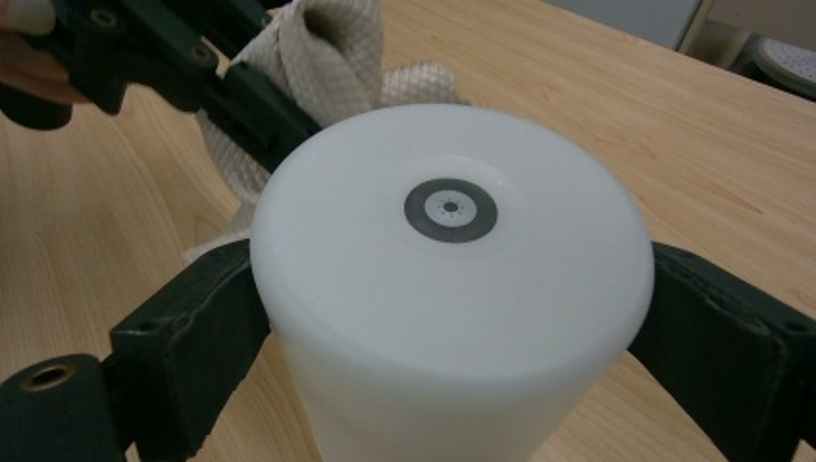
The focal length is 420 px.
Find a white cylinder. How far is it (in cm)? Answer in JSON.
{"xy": [451, 247], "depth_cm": 6.5}
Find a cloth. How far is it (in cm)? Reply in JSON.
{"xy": [316, 51], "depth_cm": 11.9}
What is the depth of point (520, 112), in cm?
33.8
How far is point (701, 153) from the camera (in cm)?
30.6
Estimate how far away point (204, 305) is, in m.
0.067
